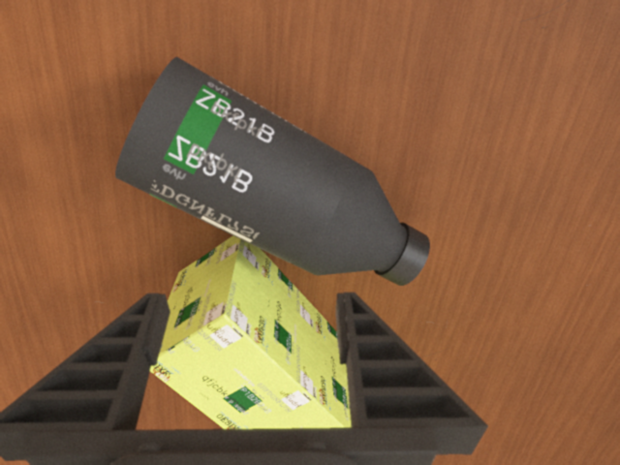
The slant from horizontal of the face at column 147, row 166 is 13°.
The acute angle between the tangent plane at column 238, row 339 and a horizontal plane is 1°.
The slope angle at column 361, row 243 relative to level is 32°.
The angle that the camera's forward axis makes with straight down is 30°.
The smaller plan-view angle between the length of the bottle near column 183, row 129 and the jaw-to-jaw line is 31°.
